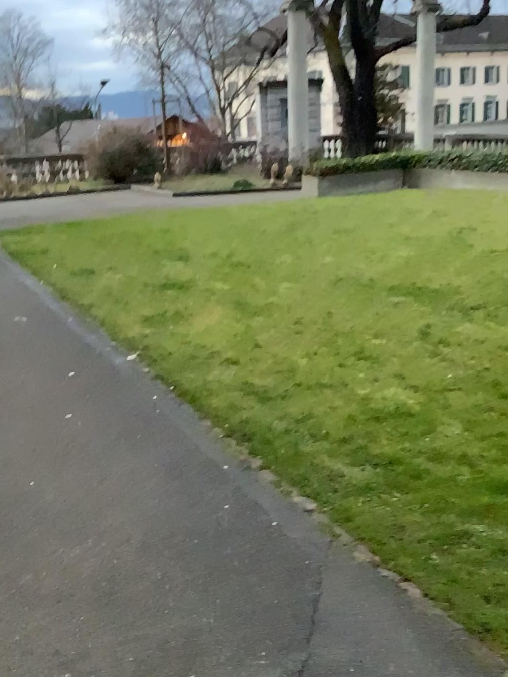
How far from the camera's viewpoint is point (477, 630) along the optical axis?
2.41 m

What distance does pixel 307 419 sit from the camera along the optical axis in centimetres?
414

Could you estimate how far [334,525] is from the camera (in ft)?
10.2

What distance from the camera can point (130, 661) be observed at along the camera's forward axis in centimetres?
234

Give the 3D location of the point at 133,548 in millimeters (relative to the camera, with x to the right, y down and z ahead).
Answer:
(-446, 778, 2983)

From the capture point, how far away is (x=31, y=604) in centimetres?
263

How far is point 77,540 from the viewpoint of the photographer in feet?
10.00

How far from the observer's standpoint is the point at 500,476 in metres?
3.38

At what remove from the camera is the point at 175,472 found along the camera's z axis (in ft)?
12.0

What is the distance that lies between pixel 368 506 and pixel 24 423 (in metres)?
2.05

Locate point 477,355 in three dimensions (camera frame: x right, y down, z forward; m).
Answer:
(1.33, 0.10, 4.85)

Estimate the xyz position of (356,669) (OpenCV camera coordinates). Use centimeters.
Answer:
(28, 92, 226)

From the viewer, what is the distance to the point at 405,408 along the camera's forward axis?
4139 mm
